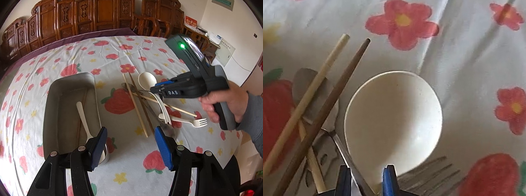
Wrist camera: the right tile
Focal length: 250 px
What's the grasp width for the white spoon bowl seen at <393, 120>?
Roughly 6.0 centimeters.

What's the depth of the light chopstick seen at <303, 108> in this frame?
Roughly 16.5 centimeters.

